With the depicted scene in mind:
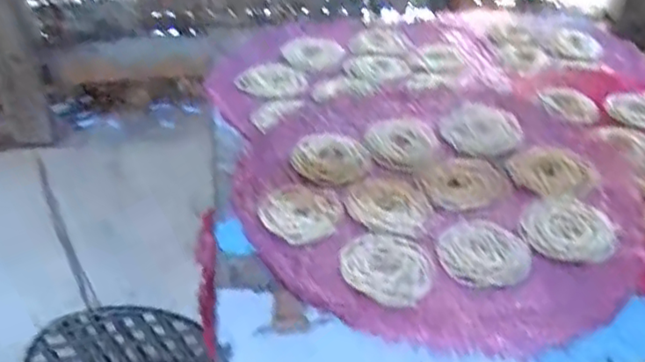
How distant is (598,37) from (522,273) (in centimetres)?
47.7

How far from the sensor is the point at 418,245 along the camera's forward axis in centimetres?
54.3

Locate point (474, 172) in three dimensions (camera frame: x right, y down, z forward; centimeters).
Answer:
(14.1, -0.8, 61.5)

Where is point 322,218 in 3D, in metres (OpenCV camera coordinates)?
(0.000, 0.032, 0.569)

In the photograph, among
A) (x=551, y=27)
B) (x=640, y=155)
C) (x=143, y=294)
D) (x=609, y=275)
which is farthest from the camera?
(x=143, y=294)

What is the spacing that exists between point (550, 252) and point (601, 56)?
0.384m

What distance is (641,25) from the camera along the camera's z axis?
1110 mm

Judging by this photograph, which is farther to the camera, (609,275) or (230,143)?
(230,143)

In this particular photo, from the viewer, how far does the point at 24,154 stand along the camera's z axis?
1.062 m

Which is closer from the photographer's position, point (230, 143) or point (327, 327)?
point (327, 327)

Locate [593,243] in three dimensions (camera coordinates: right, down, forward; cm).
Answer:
(22.0, 5.1, 53.5)

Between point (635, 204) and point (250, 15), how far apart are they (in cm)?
70.7

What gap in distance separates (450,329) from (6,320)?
3.817 feet

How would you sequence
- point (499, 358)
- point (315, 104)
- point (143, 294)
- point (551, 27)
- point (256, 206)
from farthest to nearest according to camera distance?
point (143, 294)
point (551, 27)
point (315, 104)
point (256, 206)
point (499, 358)

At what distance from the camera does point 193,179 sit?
1.260 m

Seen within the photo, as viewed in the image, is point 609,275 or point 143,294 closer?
point 609,275

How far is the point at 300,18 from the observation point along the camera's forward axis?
1.124 metres

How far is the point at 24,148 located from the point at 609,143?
86.2 cm

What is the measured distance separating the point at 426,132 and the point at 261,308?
267 millimetres

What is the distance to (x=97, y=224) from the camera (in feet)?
4.315

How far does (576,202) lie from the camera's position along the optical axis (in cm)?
57.1

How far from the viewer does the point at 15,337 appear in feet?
4.545

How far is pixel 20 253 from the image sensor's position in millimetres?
1278
